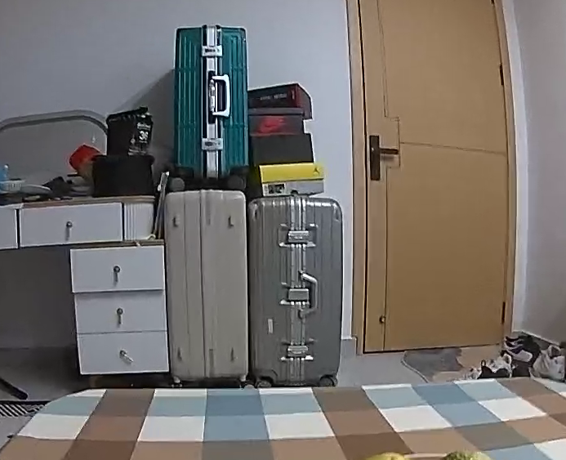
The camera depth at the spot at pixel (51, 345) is 217 centimetres.
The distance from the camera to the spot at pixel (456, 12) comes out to 281 centimetres.
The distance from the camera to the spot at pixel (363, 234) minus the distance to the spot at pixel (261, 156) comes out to 43 centimetres.
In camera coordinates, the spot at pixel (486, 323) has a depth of 273 centimetres.
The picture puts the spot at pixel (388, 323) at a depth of 262 centimetres.
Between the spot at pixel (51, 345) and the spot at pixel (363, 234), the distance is 167 centimetres.
